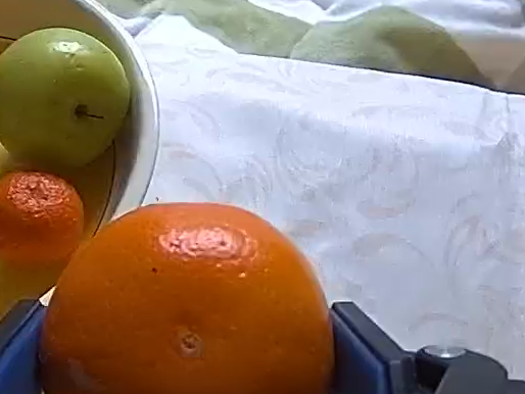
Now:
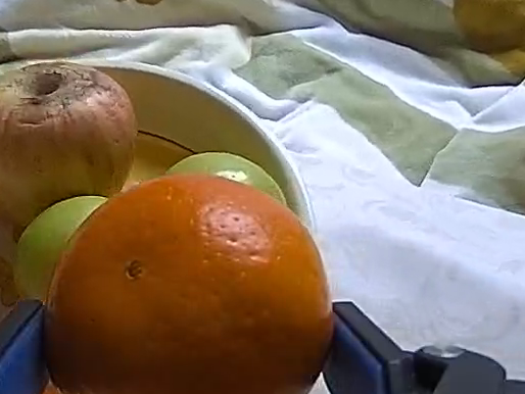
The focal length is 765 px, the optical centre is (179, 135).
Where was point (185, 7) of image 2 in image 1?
out of view
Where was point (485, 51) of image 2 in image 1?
out of view
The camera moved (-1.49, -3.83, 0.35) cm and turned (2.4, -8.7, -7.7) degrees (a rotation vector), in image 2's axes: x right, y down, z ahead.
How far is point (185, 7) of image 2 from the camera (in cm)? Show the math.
In image 1: out of view, so can't triangulate
Depth by eye ≈ 68.6 cm
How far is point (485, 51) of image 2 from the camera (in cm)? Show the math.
In image 1: out of view, so can't triangulate
Depth by eye ≈ 62.3 cm
